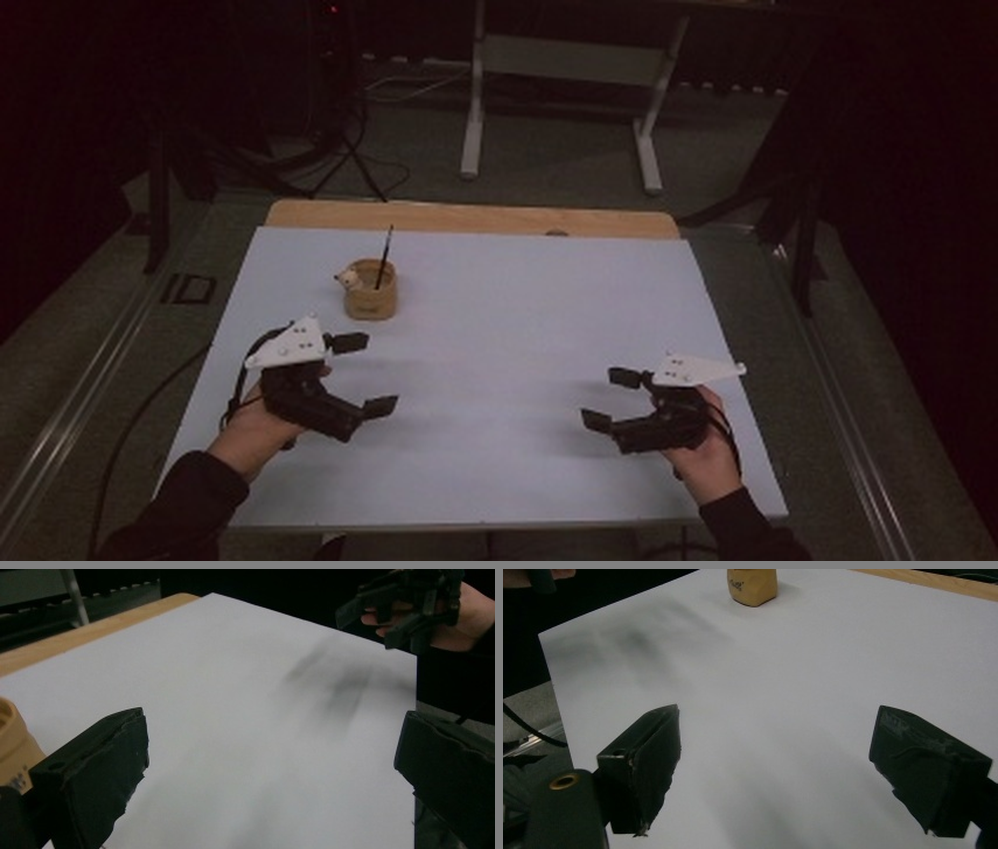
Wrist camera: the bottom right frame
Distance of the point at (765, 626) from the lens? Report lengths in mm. 361 mm.
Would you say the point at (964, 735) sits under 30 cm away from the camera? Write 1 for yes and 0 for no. 1
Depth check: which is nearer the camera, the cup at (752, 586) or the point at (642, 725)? The point at (642, 725).
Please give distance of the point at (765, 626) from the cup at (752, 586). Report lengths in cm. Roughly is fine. 7 cm.
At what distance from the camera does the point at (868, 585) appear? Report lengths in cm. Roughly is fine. 40 cm.
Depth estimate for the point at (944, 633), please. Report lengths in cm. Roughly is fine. 29 cm.
